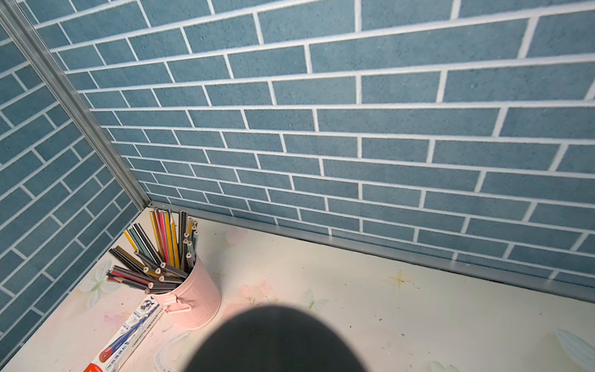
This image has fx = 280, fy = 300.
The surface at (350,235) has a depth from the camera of 57 centimetres.
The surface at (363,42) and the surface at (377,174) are 18 centimetres apart.
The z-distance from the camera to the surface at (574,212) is 39 centimetres.
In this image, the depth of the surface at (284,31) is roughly 36 centimetres.
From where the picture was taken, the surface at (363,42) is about 34 centimetres away.
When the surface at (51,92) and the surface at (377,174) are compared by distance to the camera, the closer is the surface at (377,174).
